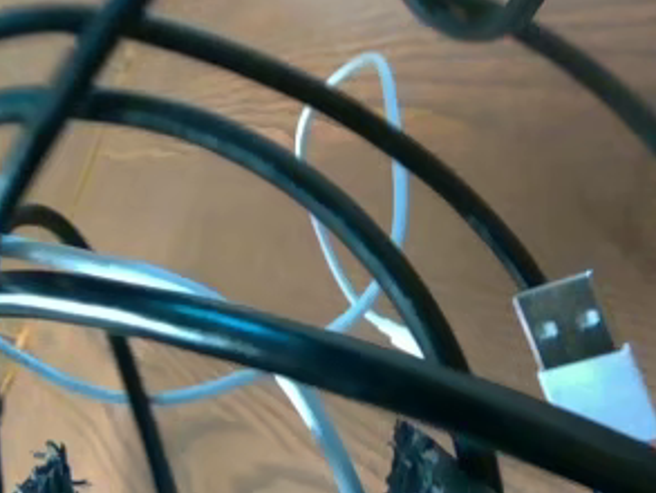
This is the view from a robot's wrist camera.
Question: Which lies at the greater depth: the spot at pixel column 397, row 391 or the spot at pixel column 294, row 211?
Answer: The spot at pixel column 294, row 211

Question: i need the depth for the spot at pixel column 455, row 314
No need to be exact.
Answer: 33cm

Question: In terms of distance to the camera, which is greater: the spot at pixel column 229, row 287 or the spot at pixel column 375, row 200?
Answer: The spot at pixel column 229, row 287

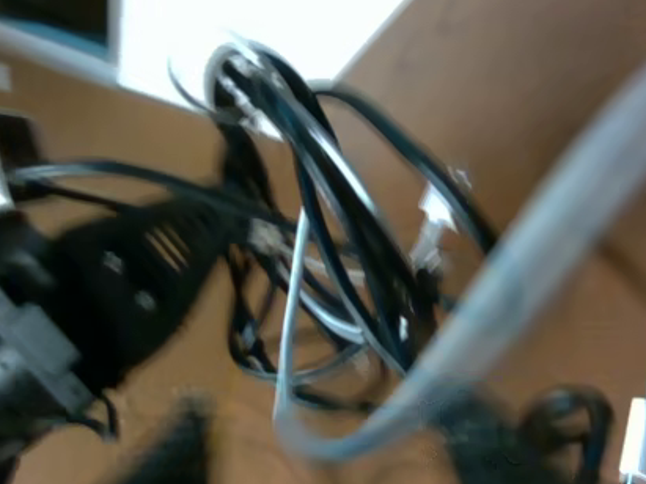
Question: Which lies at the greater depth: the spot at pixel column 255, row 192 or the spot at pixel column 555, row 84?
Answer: The spot at pixel column 555, row 84

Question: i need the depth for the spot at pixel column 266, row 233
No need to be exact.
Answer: 22cm

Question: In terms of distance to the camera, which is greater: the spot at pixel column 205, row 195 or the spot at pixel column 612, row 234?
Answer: The spot at pixel column 612, row 234

